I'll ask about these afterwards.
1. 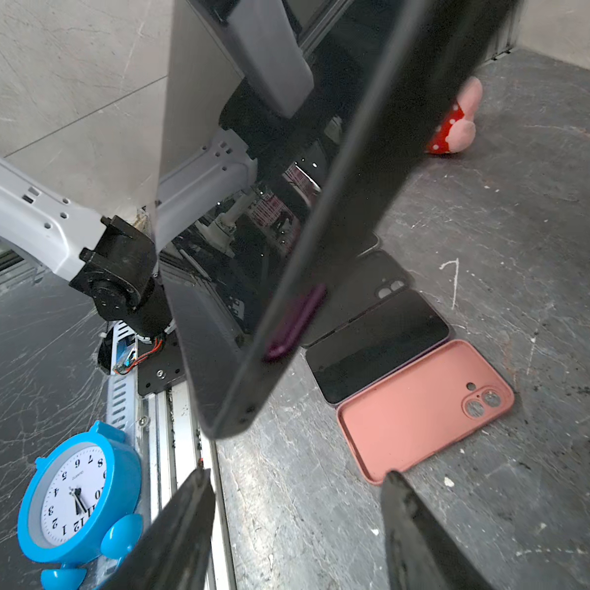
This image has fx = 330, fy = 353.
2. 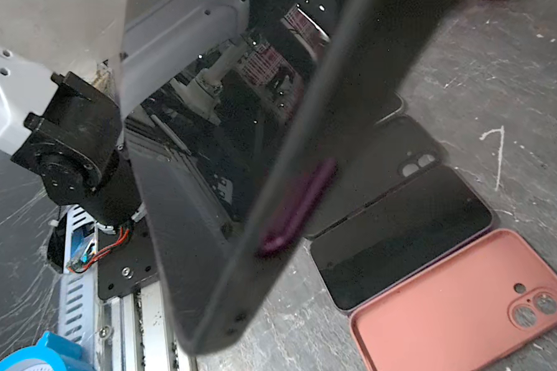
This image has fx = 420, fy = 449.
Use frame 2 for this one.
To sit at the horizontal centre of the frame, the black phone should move left.
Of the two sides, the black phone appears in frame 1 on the right.
